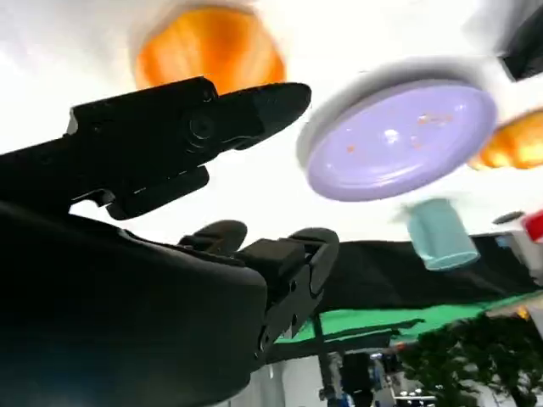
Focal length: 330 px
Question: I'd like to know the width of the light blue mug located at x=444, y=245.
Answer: 8.5 centimetres

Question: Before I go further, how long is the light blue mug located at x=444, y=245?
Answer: 12.1 centimetres

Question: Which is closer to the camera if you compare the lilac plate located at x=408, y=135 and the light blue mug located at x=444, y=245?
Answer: the lilac plate

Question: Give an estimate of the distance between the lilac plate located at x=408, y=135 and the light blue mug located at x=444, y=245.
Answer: 23.3 centimetres

